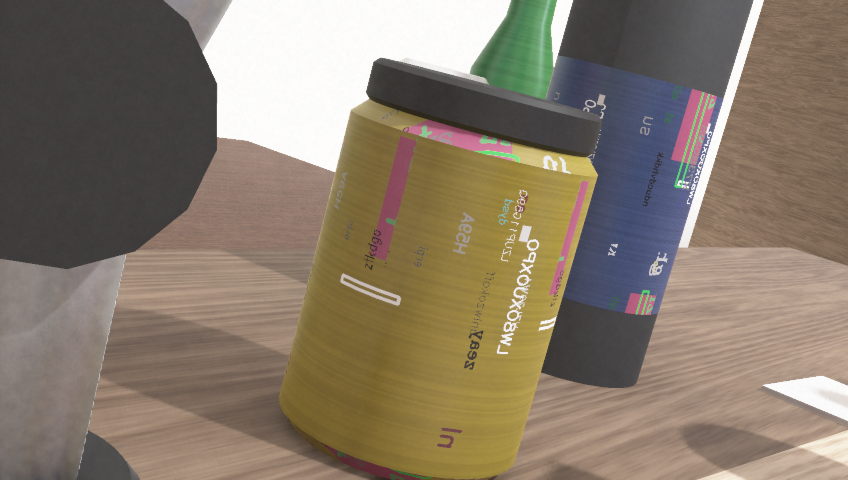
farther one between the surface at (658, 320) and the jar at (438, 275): The surface at (658, 320).
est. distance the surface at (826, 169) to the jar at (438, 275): 501.4 cm.
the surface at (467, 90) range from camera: 34.1 cm.
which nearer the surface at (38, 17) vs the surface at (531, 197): The surface at (38, 17).
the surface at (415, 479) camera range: 36.2 cm.
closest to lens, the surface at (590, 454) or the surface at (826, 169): The surface at (590, 454).
